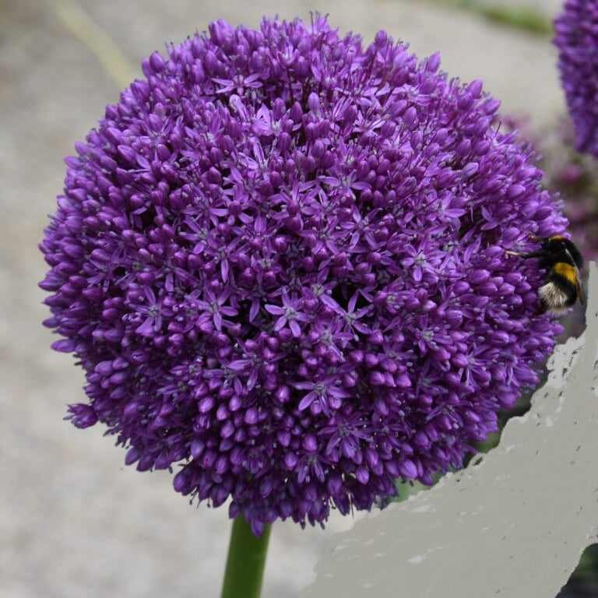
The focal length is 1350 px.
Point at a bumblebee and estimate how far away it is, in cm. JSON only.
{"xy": [557, 272], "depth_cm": 31.4}
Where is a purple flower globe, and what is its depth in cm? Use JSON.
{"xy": [297, 270], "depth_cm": 29.7}
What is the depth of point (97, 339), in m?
0.307
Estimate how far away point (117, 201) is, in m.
0.308
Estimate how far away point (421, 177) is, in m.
0.303
